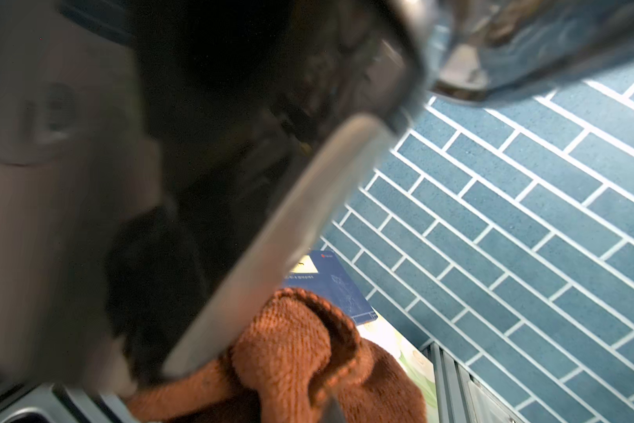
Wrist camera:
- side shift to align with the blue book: right by 39 millimeters
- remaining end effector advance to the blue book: 250 millimeters
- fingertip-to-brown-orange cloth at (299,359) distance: 33 millimeters
